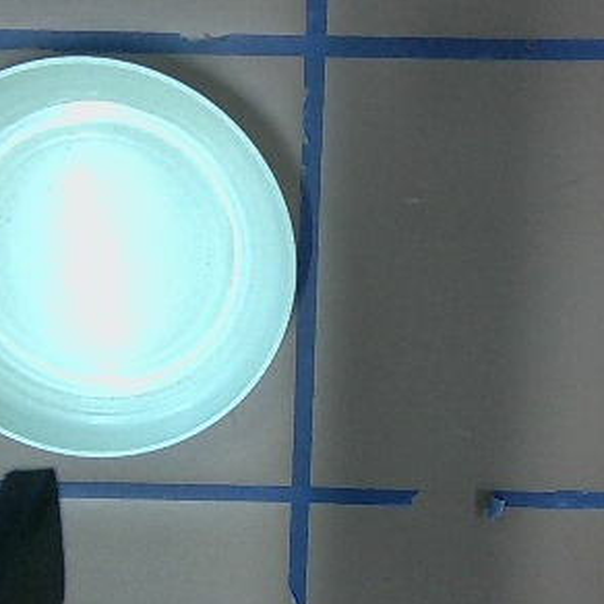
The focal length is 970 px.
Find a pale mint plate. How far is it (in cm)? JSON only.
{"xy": [89, 240], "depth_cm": 47.4}
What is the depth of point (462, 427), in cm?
50.7
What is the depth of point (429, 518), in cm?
52.3
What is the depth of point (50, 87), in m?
0.444
